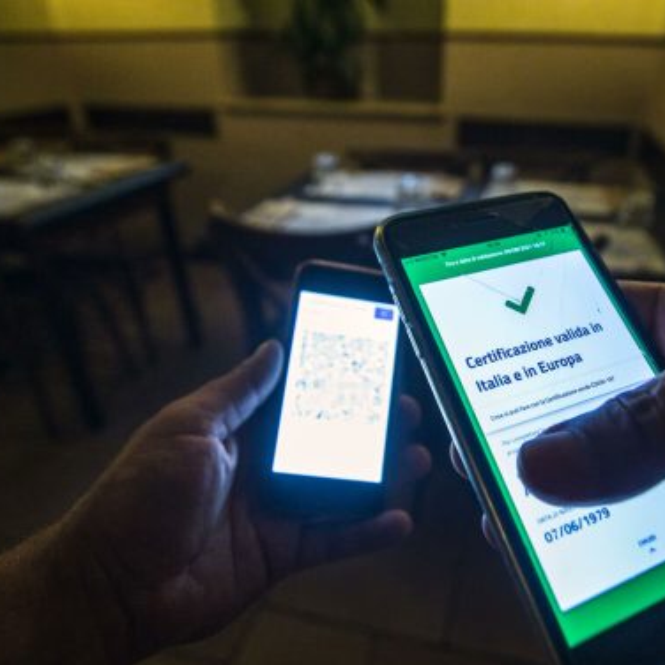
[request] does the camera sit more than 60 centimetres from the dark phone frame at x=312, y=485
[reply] No.
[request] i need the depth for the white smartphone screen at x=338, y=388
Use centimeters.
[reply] 30.2
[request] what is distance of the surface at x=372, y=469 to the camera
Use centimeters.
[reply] 29.2
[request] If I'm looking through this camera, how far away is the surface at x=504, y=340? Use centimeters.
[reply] 22.7
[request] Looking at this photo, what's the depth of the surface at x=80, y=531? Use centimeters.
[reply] 24.7
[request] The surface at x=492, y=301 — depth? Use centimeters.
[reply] 23.2
